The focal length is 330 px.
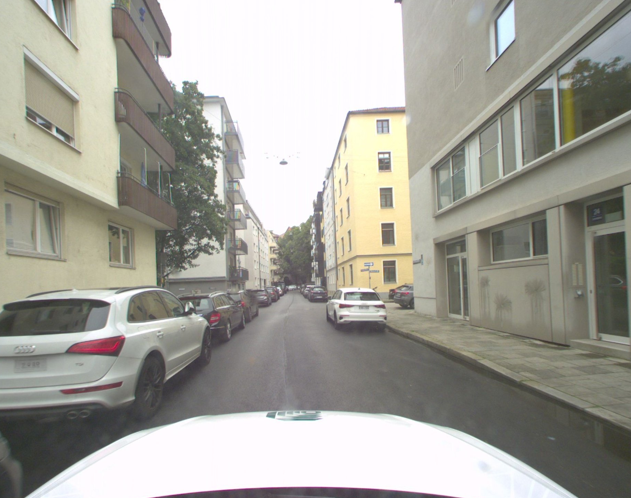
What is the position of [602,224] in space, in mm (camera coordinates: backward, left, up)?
(-6865, -5393, 410)

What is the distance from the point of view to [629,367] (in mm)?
5437

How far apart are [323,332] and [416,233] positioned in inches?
288

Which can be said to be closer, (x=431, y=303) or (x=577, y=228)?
(x=577, y=228)

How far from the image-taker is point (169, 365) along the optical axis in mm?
4398

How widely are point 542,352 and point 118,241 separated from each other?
13427mm

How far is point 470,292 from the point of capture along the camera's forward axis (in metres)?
10.7

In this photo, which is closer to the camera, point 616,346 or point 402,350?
point 616,346

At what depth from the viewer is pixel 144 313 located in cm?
414

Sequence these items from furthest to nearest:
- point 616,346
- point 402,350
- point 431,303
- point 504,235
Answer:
1. point 431,303
2. point 504,235
3. point 402,350
4. point 616,346

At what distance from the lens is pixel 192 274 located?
30074 mm

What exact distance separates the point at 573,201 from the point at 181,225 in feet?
50.6

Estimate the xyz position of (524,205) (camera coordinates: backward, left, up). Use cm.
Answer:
(-855, -494, 97)

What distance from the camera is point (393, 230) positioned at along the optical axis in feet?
101

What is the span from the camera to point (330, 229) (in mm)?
49056

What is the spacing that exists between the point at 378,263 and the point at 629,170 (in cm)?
2426

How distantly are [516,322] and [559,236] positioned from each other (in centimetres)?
240

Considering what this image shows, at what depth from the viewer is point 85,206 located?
9624mm

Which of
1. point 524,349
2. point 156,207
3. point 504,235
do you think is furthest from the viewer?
point 156,207

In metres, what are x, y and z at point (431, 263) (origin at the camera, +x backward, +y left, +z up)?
(-13.96, -4.63, -0.65)

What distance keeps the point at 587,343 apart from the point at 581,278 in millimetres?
1306

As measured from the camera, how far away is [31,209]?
770cm

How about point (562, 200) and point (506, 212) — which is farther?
point (506, 212)
